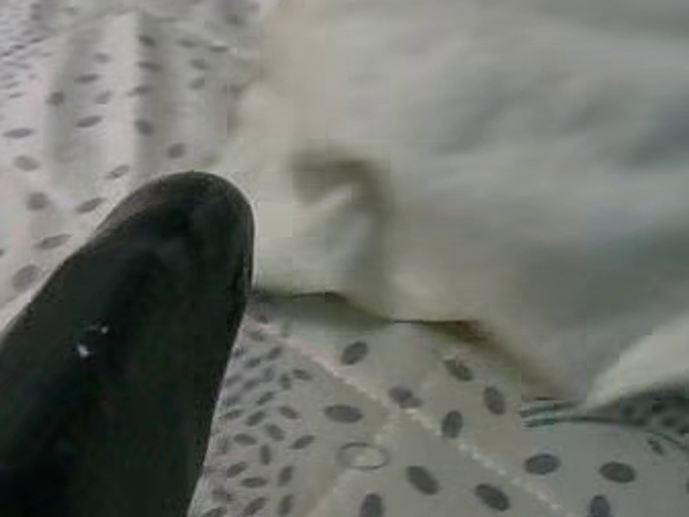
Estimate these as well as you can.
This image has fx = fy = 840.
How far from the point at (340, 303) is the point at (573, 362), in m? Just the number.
0.068
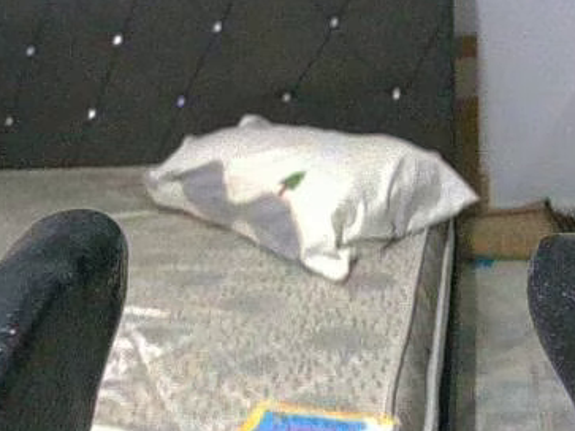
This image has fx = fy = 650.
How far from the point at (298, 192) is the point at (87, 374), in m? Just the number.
0.983
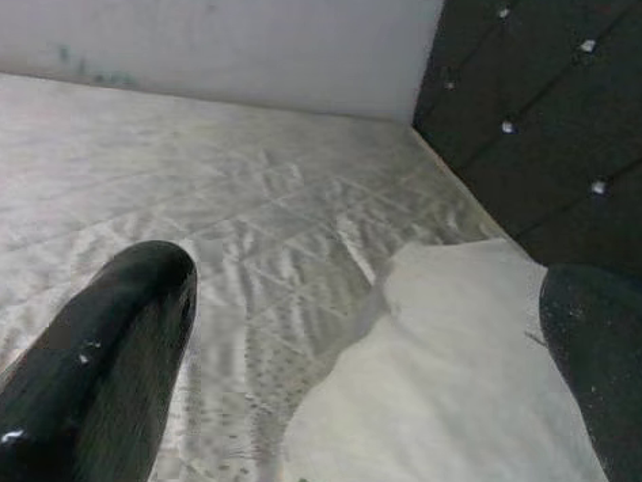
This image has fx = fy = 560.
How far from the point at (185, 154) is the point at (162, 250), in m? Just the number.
1.003
